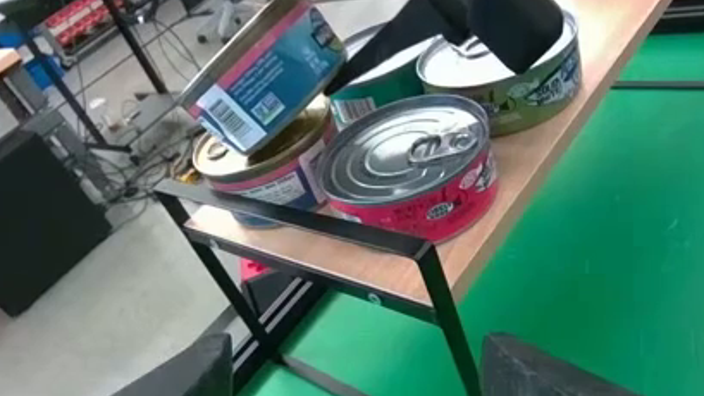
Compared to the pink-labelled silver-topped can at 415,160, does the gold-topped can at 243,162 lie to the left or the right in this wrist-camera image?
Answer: Left
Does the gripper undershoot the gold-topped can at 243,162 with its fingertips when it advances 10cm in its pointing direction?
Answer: Yes
